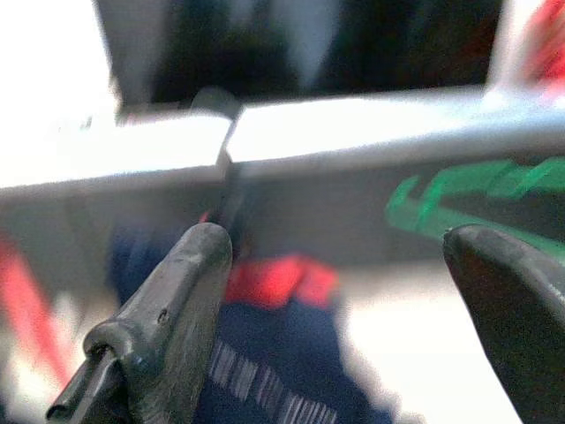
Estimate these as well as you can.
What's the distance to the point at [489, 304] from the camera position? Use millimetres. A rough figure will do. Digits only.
80
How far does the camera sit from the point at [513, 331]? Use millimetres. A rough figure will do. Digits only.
73
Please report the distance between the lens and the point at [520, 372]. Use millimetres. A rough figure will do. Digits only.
73
